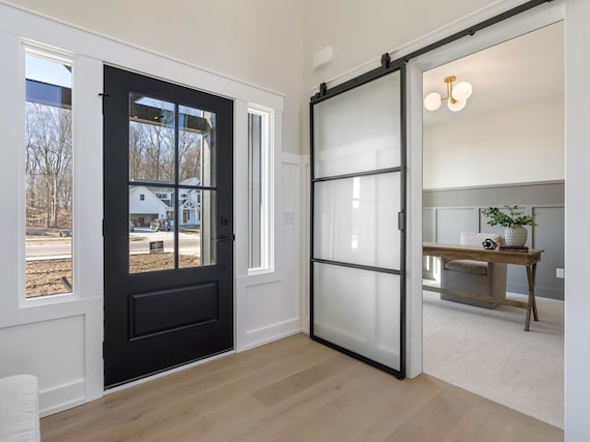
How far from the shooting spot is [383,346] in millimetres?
2435

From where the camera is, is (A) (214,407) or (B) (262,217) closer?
(A) (214,407)

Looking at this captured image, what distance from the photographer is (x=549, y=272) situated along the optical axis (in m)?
4.54

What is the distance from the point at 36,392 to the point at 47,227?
3.37 feet

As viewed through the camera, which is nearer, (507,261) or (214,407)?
(214,407)

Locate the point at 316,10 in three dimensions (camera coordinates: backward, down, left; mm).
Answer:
(-3046, -2058, -211)

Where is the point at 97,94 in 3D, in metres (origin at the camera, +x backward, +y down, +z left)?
(-1.98, -0.81, 1.27)

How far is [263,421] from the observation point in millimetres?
1795

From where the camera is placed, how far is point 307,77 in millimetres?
3142

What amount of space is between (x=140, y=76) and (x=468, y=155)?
530cm

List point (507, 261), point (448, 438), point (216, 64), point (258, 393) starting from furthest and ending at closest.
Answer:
1. point (507, 261)
2. point (216, 64)
3. point (258, 393)
4. point (448, 438)

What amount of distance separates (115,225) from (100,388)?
1.06 m

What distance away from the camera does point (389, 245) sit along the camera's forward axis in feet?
7.90

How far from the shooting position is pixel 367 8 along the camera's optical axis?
2567mm

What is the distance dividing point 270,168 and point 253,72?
86cm

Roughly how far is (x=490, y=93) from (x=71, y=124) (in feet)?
16.5

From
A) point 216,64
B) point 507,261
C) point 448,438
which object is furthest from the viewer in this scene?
point 507,261

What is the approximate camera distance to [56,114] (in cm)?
192

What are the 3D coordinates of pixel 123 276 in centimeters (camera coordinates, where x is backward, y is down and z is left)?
(-210, 38, 117)

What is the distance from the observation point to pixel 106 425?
1.73 m

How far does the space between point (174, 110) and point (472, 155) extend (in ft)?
16.6

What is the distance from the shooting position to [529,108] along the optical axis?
4.81 meters

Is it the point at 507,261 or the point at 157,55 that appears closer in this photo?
the point at 157,55
